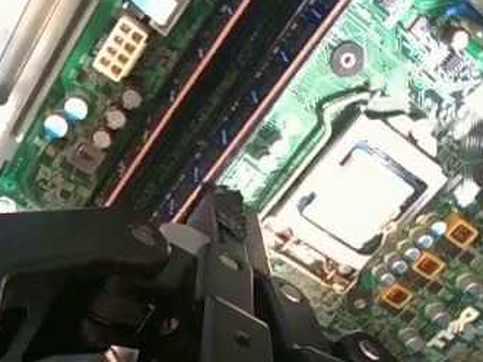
1. Suppose a fan blew on the square processor socket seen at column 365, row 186 from the side that faces the centre of the picture. Which way would it get pushed, right or left? Answer in JSON.
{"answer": "right"}
2. For a person standing where the camera is and facing the same way, which hand, right or left, is nearer to the square processor socket? Answer in JSON.
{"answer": "right"}
